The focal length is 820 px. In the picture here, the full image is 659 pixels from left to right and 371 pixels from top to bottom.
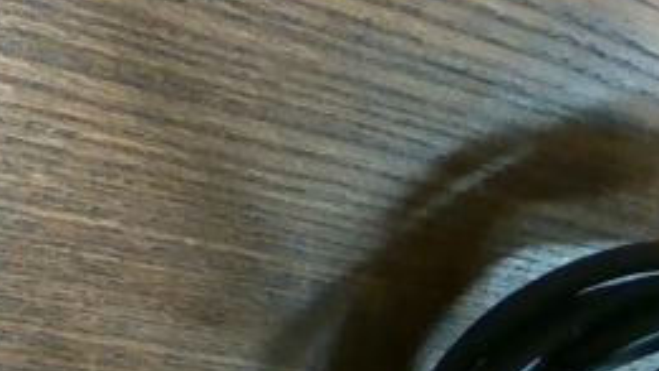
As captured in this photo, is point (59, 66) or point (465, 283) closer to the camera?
point (59, 66)

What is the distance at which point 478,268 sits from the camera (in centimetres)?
11.8

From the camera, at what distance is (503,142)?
114 mm

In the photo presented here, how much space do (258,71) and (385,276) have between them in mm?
33

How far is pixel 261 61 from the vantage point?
9.9cm

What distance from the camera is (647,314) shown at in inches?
4.18

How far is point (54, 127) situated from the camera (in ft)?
0.305

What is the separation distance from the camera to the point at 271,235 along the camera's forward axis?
106 millimetres

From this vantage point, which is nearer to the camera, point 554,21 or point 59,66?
point 59,66

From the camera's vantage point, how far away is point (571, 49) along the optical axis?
0.114m

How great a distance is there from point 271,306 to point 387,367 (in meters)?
0.020

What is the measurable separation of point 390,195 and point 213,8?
0.034m

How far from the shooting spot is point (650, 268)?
0.110m

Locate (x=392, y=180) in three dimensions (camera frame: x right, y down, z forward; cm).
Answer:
(0.8, -0.1, 10.9)

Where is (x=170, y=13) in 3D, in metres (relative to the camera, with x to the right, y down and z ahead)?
(-0.019, -0.020, 0.094)

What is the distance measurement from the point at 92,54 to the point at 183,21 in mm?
11

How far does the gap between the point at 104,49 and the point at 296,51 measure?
0.023 meters

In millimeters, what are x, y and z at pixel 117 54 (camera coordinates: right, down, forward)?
(-25, -15, 93)

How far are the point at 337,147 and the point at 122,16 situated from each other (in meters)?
0.031

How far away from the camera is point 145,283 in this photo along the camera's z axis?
0.333ft
